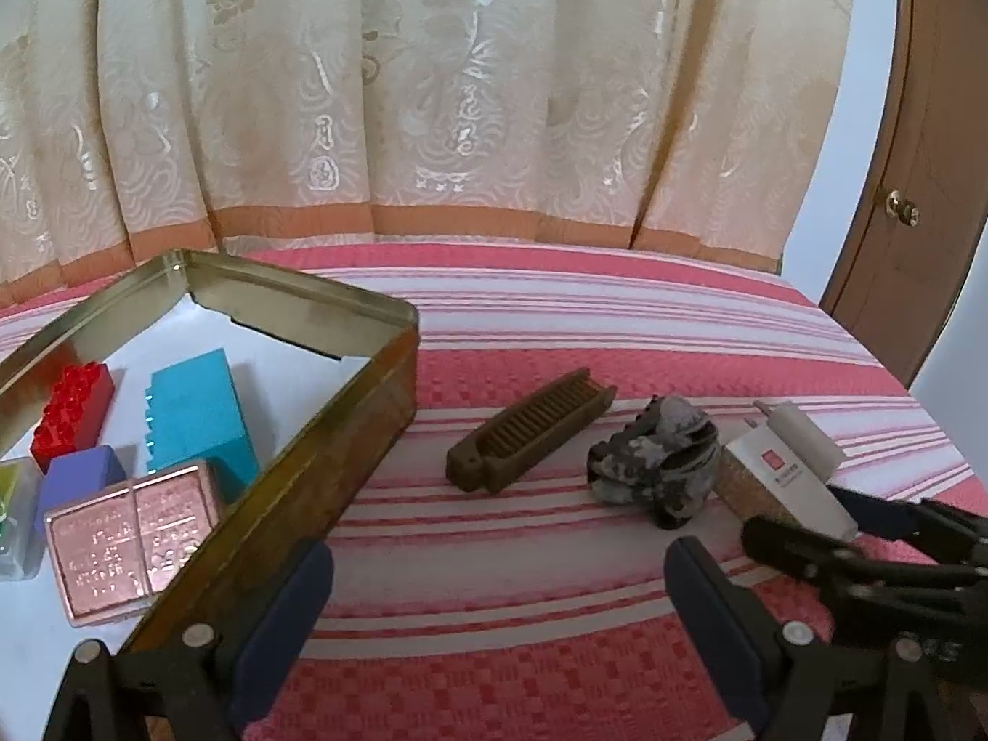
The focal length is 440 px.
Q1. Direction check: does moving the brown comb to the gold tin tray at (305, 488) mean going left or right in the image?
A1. left

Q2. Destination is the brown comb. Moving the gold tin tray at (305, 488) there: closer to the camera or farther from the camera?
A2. farther

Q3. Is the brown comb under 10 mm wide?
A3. No.

